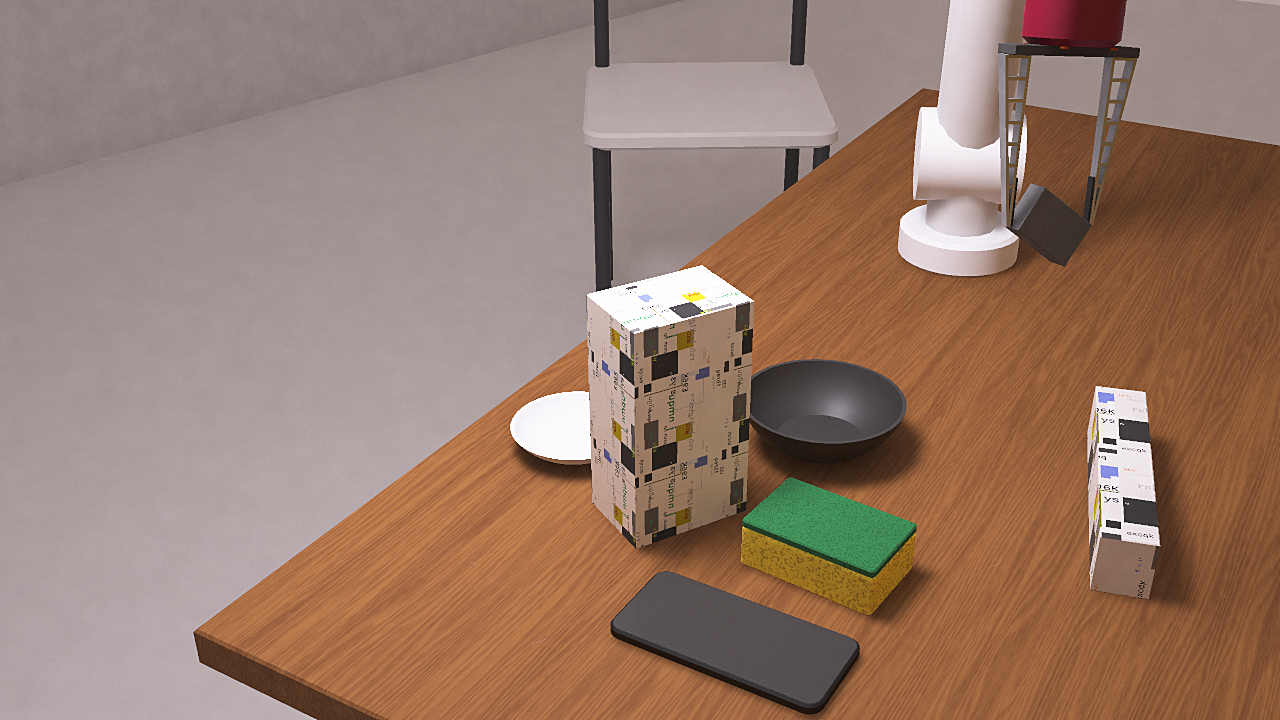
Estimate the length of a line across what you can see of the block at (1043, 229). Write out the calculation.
Real size ≈ 3.3 cm
Edges: (1031, 246), (1064, 203)
Size in pixels = √((1064 - 1031)² + (246 - 203)²) = 54 px
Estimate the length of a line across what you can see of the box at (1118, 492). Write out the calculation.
Real size ≈ 4.3 cm
Edges: (1088, 493), (1154, 491)
Size in pixels = √((1154 - 1088)² + (493 - 491)²) = 66 px
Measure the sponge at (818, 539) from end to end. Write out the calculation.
Real size ≈ 11.1 cm
Edges: (750, 512), (905, 574)
Size in pixels = √((905 - 750)² + (574 - 512)²) = 167 px
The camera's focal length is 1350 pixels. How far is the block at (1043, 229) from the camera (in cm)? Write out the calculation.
Distance = focal length · real size / size in pixels = 1350 · 3.3 / 54 = 82.5 cm
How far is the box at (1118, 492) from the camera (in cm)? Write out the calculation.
Distance = focal length · real size / size in pixels = 1350 · 4.3 / 66 = 88.0 cm
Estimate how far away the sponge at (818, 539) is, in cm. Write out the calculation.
Distance = focal length · real size / size in pixels = 1350 · 11.1 / 167 = 89.7 cm
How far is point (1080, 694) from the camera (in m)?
0.820
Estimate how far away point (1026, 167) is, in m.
1.599
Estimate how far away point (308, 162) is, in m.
3.471
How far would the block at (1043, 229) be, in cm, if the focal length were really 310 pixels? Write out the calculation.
Distance = focal length · real size / size in pixels = 310 · 3.3 / 54 = 18.9 cm
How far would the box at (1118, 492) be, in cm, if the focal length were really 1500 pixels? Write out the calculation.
Distance = focal length · real size / size in pixels = 1500 · 4.3 / 66 = 97.7 cm
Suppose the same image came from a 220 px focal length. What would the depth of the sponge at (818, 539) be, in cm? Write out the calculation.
Distance = focal length · real size / size in pixels = 220 · 11.1 / 167 = 14.6 cm
